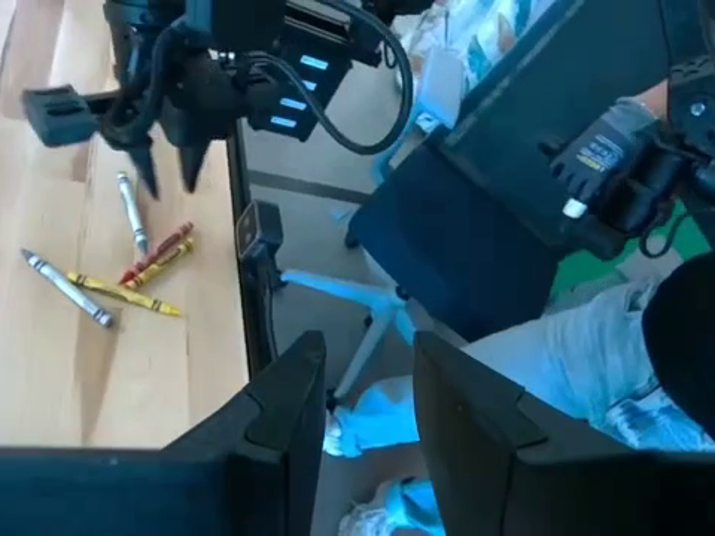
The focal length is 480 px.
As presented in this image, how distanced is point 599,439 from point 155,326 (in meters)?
0.380

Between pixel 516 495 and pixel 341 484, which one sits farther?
pixel 341 484

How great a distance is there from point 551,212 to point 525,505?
1409mm

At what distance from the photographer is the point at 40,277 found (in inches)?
14.23

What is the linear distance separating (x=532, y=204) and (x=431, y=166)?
0.304 m

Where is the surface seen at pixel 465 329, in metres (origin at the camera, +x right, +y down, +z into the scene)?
(0.247, 0.142, 1.127)

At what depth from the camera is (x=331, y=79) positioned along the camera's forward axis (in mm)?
817

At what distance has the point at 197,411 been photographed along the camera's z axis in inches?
14.45

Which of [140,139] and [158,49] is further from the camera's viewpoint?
[140,139]

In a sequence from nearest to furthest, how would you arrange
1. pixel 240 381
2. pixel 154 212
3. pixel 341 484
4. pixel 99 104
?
pixel 99 104, pixel 240 381, pixel 154 212, pixel 341 484

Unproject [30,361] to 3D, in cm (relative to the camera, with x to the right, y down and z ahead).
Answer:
(-23.2, 6.6, 32.6)

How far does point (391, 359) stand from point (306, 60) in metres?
0.955

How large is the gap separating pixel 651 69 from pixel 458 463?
4.230 ft

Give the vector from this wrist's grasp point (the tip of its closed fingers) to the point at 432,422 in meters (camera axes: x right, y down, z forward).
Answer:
(0.010, 0.008, -0.021)

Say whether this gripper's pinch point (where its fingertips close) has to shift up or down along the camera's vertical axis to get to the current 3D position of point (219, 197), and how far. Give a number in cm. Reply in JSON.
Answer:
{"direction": "up", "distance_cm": 9.4}

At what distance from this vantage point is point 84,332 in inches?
13.99

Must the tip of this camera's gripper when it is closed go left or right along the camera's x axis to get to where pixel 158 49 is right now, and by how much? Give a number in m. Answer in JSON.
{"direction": "left", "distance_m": 0.128}

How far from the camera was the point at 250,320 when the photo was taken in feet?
1.426

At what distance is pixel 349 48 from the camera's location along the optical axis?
30.98 inches

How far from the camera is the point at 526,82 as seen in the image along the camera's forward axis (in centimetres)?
121.4

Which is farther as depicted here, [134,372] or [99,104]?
[134,372]

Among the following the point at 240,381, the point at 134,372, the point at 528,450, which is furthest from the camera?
the point at 240,381

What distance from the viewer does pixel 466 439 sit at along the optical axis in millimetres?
74

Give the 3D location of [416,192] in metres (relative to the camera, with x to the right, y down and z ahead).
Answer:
(0.147, -0.191, 1.239)

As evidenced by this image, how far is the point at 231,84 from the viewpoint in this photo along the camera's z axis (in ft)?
1.082

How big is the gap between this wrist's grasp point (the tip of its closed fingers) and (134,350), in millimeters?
317

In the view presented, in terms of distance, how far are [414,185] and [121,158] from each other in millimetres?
886
